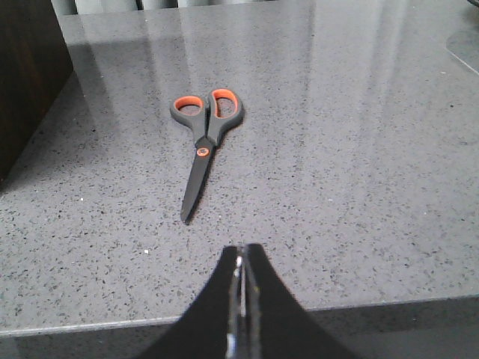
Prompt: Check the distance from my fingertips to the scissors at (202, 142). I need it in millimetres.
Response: approximately 240 millimetres

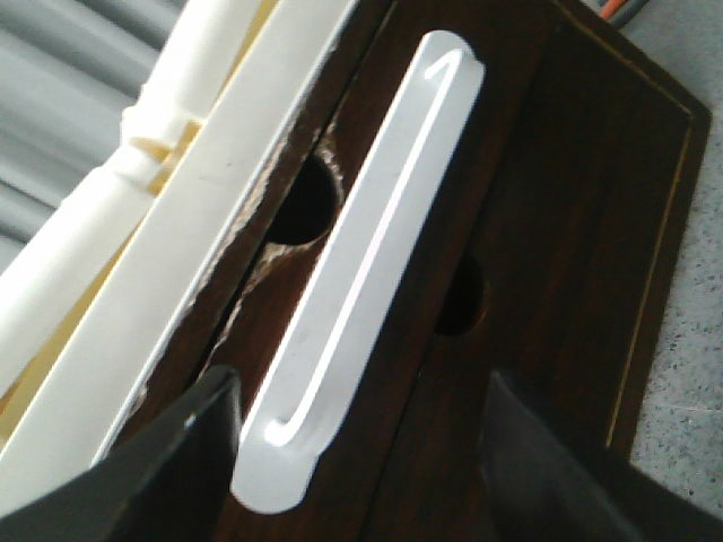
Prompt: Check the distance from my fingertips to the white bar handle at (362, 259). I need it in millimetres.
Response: approximately 88 millimetres

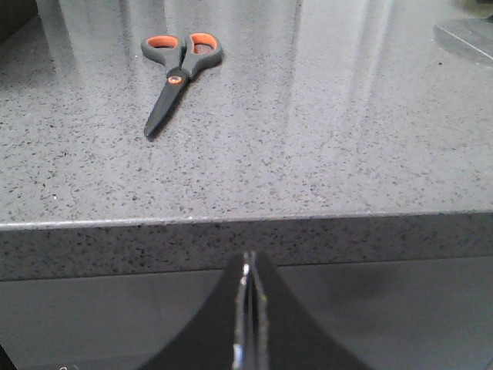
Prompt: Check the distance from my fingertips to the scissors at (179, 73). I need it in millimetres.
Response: approximately 243 millimetres

